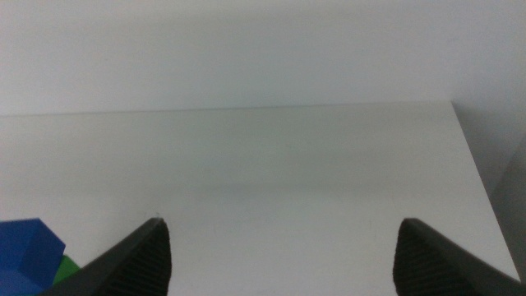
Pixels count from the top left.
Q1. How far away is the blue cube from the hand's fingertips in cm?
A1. about 30 cm

